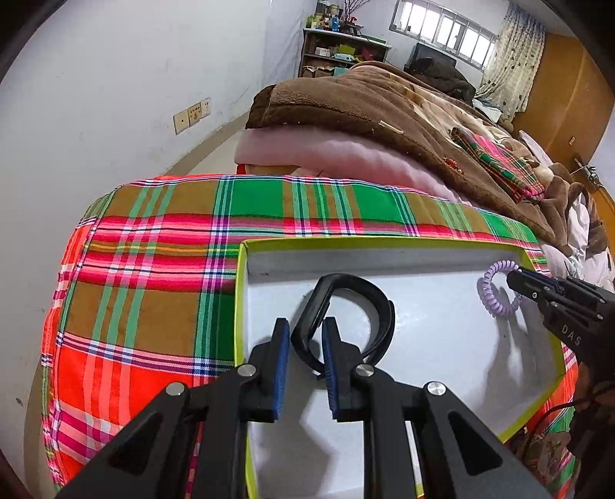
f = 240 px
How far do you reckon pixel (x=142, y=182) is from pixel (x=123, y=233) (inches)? about 2.7 in
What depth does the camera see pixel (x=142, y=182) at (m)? about 0.187 m
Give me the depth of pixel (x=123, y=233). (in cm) about 15.4 cm
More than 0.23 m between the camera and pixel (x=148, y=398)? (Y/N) N
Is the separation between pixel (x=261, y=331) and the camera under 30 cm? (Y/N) Y
